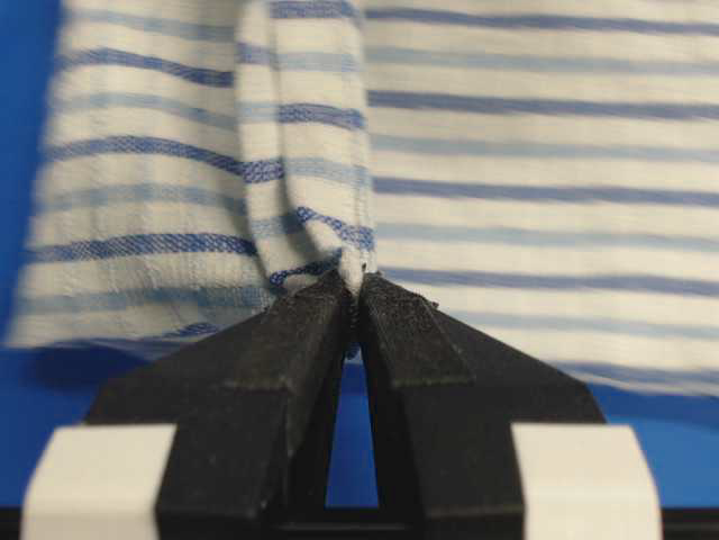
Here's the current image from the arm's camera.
Seen from the camera, the surface at x=634, y=57 lies at a depth of 19 cm.
The surface at x=214, y=518 is at a depth of 7 cm.
Relative to the camera, the surface at x=499, y=270 sits at a depth of 17 cm.
Of the surface at x=584, y=124 and the surface at x=504, y=349, the more distant from the viewpoint is the surface at x=584, y=124.
The real-world distance between the surface at x=703, y=246 and the surface at x=634, y=57 is approximately 5 cm.
From the viewpoint of this photo, the surface at x=703, y=246 is 17 cm away.
